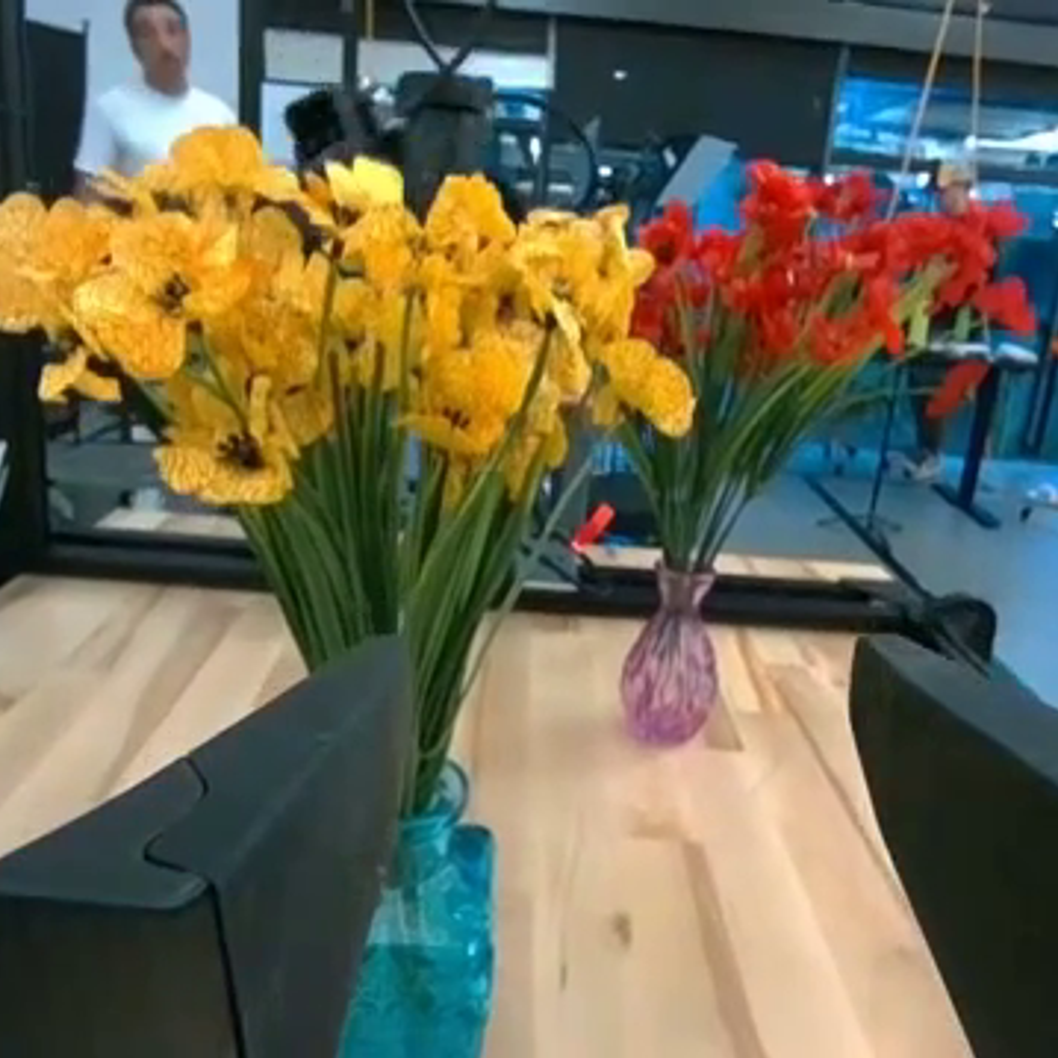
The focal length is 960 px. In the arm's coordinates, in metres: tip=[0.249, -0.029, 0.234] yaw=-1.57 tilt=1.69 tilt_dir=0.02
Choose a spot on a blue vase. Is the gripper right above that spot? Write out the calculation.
Blue vase: at (422, 1000)
Spot straight below the gripper: below the picture
Error right in the picture ≈ -0.034 m
Error up in the picture ≈ 0.139 m
Picture right, in the arm's axes = (cos(yaw), sin(yaw)) = (cos(-1.57), sin(-1.57)) = (0.001, -1.000)
Picture up, in the arm's axes = (-sin(yaw), cos(yaw)) = (1.000, 0.001)
Move = error right × picture right + error up × picture up = -0.034 × (0.001, -1.000) + 0.139 × (1.000, 0.001) = (0.139, 0.034) m
Target = tip + move = (0.249, -0.029) + (0.139, 0.034) = (0.388, 0.005) m
Distance to move = √(0.139² + 0.034²) = 0.143 m
Lined up (within 0.02 m)? 0.143 ≥ 0.02, so no
